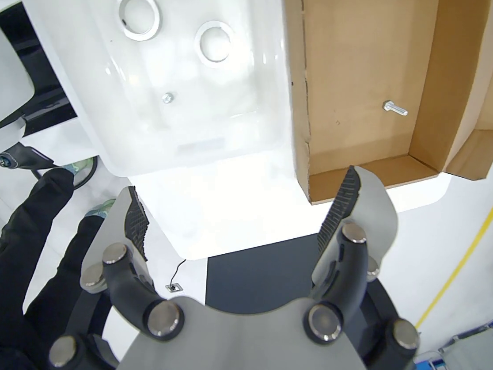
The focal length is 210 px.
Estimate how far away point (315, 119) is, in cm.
31.5
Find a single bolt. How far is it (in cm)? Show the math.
Position in the image: (393, 107)
Edge pixels: (383, 104), (408, 111)
Size in pixels = sqrt((408 - 383)^2 + (111 - 104)^2) = 26 px
True size: about 3.6 cm
Depth = focal length * true size / size in pixels = 210 * 3.6 / 26 = 29.1 cm
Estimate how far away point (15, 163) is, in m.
0.681
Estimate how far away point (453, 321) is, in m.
3.039
